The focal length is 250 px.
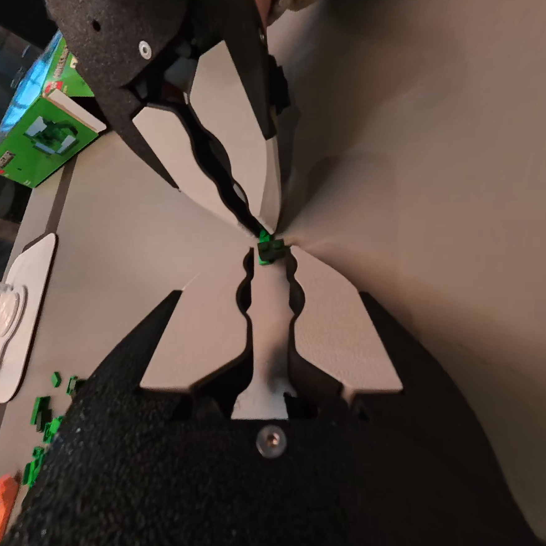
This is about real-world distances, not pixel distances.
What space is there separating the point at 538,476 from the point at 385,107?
0.574ft

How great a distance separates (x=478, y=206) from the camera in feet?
0.36

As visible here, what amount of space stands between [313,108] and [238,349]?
0.17 meters

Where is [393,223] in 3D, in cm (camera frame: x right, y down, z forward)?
(6.1, -2.5, 12.7)

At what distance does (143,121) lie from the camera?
0.13 metres

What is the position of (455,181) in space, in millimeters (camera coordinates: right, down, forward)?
(85, -43, 117)

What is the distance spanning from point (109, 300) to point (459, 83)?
30.8 centimetres

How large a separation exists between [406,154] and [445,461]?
0.13 metres

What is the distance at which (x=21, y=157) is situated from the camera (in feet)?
1.38

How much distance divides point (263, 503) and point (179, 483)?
0.050 feet

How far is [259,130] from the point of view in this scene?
0.12 m

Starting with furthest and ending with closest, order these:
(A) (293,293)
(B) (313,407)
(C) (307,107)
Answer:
(C) (307,107)
(B) (313,407)
(A) (293,293)

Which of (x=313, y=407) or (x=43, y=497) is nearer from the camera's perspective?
(x=43, y=497)

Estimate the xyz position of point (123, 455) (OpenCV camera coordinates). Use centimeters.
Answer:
(-2.8, 3.4, 4.8)

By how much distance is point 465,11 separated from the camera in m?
0.14

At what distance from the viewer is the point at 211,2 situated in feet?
0.30

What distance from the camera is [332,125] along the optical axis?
0.16 meters

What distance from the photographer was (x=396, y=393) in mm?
64

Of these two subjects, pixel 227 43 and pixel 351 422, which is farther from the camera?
pixel 227 43

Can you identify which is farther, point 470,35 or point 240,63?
point 470,35

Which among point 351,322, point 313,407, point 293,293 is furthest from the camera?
point 313,407

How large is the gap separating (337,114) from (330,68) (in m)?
0.04

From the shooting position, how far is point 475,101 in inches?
4.79
